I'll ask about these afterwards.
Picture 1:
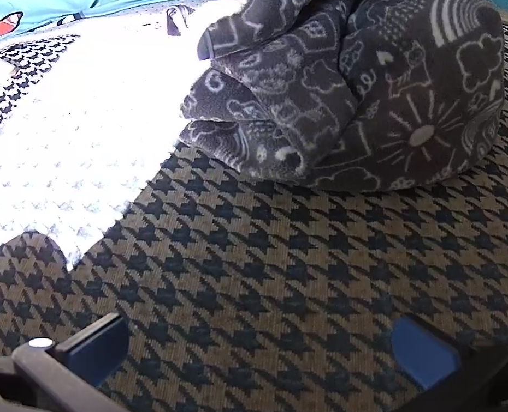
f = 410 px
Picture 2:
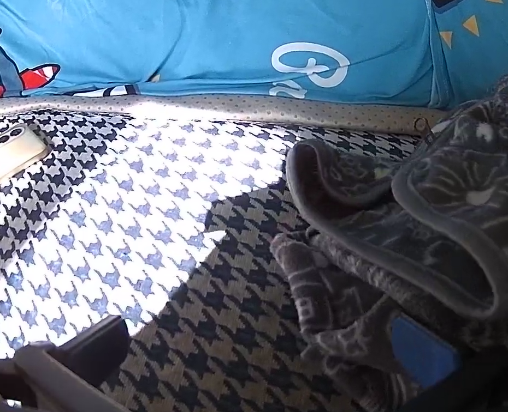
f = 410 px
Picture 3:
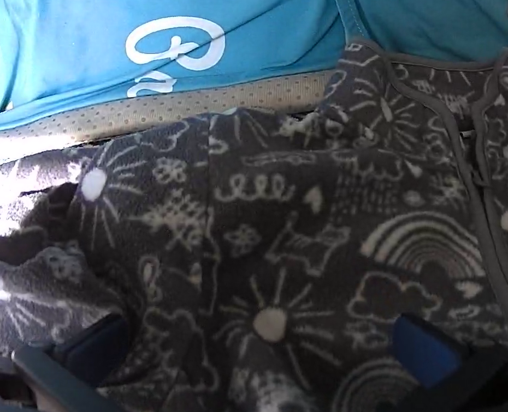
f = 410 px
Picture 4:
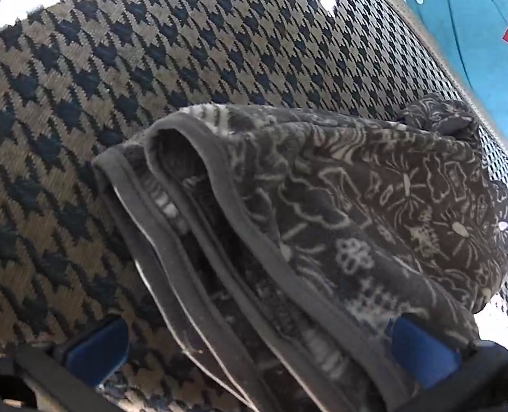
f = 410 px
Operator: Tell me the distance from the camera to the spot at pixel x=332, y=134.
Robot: ~22.3 cm.
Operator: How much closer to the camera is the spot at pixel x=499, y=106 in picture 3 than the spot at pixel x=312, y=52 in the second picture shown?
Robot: 15.3 cm.
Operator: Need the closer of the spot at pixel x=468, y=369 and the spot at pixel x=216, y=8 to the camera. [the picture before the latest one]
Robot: The spot at pixel x=468, y=369.
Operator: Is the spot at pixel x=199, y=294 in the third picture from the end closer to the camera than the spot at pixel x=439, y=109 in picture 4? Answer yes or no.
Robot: Yes.
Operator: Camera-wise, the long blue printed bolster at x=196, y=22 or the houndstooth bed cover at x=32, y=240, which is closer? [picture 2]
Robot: The houndstooth bed cover.
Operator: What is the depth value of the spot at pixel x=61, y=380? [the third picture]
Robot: ~7.4 cm.
